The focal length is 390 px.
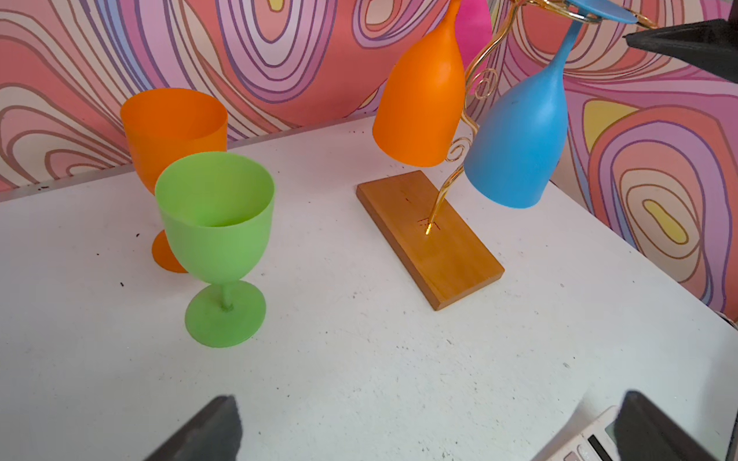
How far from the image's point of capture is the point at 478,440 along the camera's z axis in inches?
15.49

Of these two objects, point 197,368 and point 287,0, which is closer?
point 197,368

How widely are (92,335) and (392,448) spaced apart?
29.5cm

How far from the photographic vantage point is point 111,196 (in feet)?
1.702

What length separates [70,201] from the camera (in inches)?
19.85

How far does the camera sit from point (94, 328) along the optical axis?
0.412 m

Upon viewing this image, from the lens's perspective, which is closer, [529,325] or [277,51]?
[529,325]

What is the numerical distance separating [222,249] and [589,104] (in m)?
0.686

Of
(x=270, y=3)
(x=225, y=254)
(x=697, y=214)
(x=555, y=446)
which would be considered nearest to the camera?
(x=225, y=254)

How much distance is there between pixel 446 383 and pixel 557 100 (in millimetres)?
293

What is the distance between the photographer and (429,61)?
32.4 cm

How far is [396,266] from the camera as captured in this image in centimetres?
52.0

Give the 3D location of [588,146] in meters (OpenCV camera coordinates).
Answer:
(0.437, -0.156, 0.707)

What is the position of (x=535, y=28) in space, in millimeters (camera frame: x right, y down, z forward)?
(338, -382, 719)

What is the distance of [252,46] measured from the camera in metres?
0.579

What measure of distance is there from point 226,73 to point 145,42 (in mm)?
105

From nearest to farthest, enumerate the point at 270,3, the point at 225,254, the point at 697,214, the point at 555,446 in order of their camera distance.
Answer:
1. the point at 225,254
2. the point at 555,446
3. the point at 270,3
4. the point at 697,214

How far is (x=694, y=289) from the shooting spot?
0.641m

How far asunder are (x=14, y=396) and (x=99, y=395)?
5.9cm

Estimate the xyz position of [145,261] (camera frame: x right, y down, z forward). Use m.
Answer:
(-0.239, 0.029, 0.467)

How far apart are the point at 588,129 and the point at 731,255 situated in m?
0.309

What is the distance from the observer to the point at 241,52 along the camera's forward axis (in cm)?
57.6

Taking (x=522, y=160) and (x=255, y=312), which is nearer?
(x=522, y=160)
